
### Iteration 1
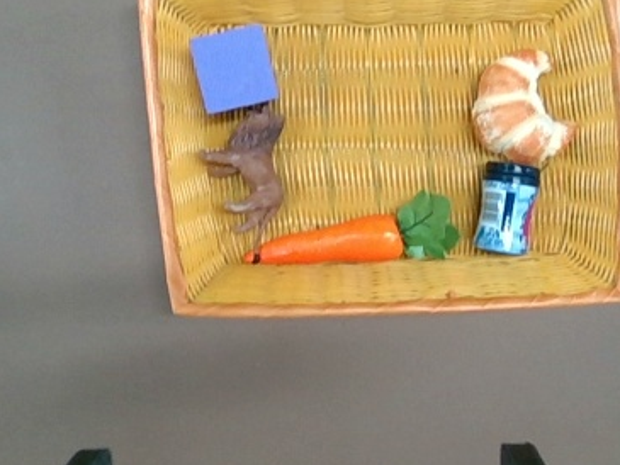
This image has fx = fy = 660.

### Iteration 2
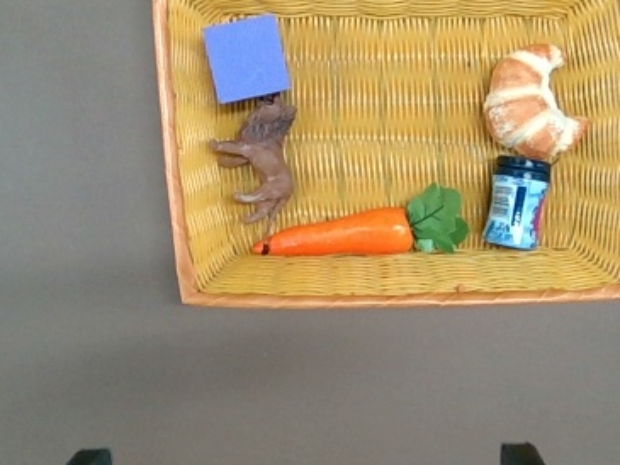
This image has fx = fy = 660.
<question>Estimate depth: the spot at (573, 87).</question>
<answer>56.8 centimetres, roughly.</answer>
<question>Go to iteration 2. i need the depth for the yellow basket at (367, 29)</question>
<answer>Close to 57.9 centimetres.</answer>
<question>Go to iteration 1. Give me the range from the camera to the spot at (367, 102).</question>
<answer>It's about 58.9 centimetres away.</answer>
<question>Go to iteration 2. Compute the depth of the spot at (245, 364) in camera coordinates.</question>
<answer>Depth: 61.7 centimetres.</answer>
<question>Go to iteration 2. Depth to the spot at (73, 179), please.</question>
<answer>Approximately 61.3 centimetres.</answer>
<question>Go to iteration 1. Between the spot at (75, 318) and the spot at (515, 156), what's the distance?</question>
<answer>About 42.4 centimetres apart.</answer>
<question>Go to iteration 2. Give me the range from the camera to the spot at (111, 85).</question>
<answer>60.4 centimetres or so.</answer>
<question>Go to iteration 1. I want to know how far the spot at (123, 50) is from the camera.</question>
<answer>It's 60.2 centimetres away.</answer>
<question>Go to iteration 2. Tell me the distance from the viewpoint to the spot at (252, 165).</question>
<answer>Maybe 57.8 centimetres.</answer>
